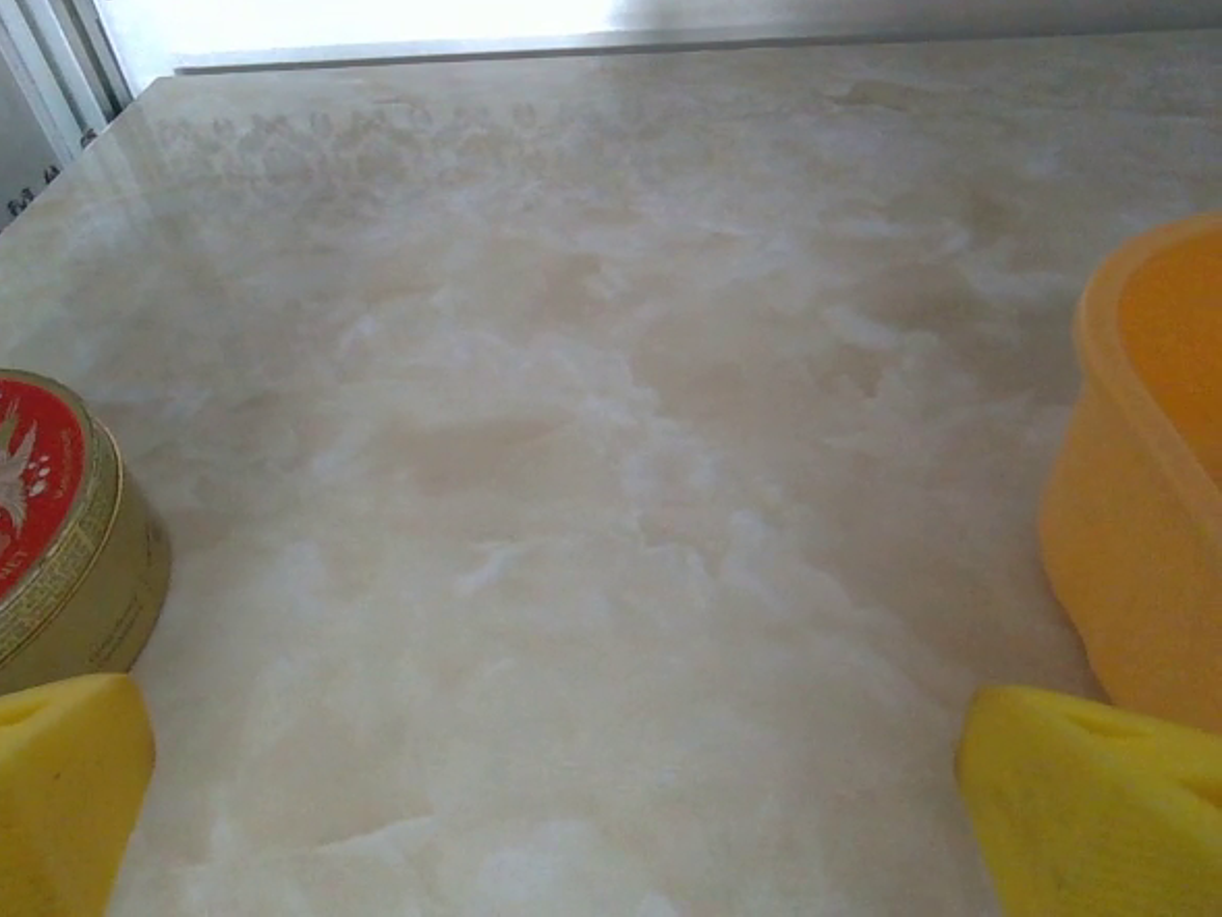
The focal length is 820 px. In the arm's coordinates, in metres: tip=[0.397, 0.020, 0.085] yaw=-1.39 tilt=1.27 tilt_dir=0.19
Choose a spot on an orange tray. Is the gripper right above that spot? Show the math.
Orange tray: pixel (1131, 507)
Where the gripper would land: (570, 914)
Gap right in the picture ~ 0.094 m
Gap up in the picture ~ 0.043 m
Picture right, in the arm's axes = (cos(yaw), sin(yaw)) = (cos(-1.39), sin(-1.39)) = (0.180, -0.984)
Picture up, in the arm's axes = (-sin(yaw), cos(yaw)) = (0.984, 0.180)
Move = gap right * picture right + gap up * picture up = 0.094 * (0.180, -0.984) + 0.043 * (0.984, 0.180) = (0.059, -0.085) m
Goal = tip + move = (0.397, 0.020) + (0.059, -0.085) = (0.456, -0.065) m
Distance to move = sqrt(0.059**2 + (-0.085)**2) = 0.103 m
Lined up (within 0.02 m)? 0.103 >= 0.02, so no
